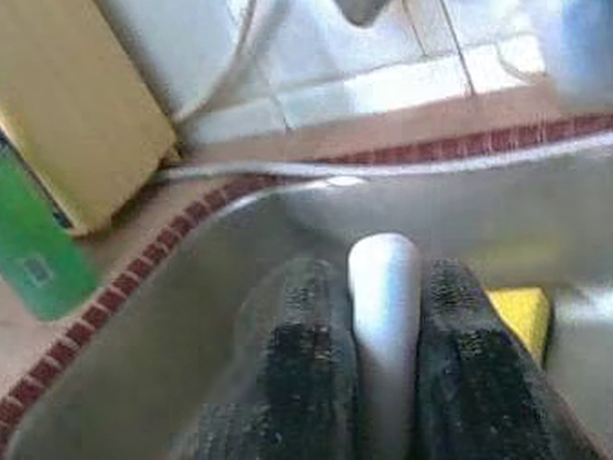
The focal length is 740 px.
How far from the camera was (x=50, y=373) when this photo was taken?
1.737 feet

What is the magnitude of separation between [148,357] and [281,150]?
0.716 ft

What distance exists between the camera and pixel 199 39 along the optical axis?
679 mm

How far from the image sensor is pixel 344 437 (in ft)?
0.20

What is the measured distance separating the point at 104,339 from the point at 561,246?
13.53 inches

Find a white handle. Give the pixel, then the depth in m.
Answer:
(382, 302), 0.079 m

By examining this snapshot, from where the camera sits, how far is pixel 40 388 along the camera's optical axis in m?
0.52

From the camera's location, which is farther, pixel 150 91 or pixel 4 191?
pixel 150 91

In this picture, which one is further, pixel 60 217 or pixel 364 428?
pixel 60 217

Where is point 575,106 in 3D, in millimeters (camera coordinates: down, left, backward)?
(-80, -175, -475)

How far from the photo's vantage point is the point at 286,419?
6.3 cm

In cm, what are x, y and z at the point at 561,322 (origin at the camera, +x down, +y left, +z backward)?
(6.8, -18.7, -53.4)

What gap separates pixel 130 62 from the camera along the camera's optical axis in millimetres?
702

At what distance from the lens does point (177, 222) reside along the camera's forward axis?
0.64 m

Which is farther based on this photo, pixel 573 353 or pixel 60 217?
pixel 60 217

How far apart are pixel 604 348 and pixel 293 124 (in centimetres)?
33.9

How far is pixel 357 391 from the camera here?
0.07m
